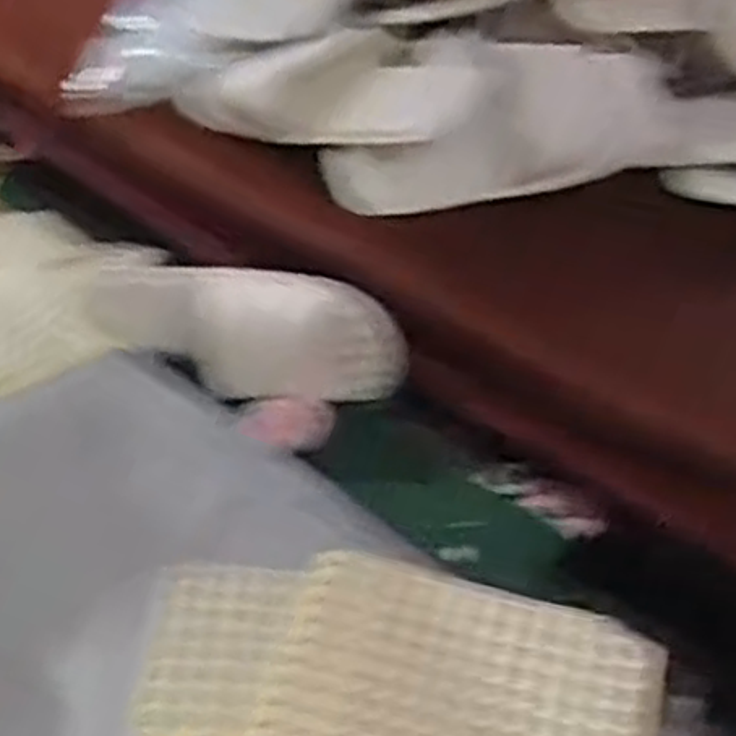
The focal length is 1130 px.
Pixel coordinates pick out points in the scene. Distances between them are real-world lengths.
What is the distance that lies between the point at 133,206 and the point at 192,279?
18.7 cm

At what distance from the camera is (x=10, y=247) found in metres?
0.93

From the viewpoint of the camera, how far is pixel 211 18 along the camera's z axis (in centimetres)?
110.1

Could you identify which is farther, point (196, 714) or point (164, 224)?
point (164, 224)

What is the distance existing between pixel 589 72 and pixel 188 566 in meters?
0.47

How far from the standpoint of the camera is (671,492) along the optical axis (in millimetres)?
624

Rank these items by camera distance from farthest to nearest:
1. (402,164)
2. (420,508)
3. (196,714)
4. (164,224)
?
(164,224)
(402,164)
(420,508)
(196,714)

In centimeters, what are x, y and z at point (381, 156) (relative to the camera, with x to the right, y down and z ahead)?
(1.0, -14.9, 80.6)

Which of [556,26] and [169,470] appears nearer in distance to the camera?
[169,470]

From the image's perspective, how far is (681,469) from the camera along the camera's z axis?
63.2 centimetres

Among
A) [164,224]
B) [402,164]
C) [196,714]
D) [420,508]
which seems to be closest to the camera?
[196,714]

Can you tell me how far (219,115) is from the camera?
893 millimetres

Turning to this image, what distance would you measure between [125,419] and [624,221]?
0.38 m

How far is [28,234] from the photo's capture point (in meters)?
0.94

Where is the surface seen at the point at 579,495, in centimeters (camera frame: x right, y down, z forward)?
(13.3, 8.0, 71.0)

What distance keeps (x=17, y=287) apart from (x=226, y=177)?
19.3 centimetres

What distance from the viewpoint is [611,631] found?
2.064 ft

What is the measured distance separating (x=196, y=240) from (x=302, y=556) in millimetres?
320

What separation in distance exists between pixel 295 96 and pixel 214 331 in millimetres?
197

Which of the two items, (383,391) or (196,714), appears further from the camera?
(383,391)

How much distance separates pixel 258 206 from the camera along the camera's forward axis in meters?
0.84

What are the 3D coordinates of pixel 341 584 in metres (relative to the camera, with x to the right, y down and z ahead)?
(-0.016, 0.126, 0.654)

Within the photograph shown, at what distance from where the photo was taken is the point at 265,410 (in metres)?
0.78
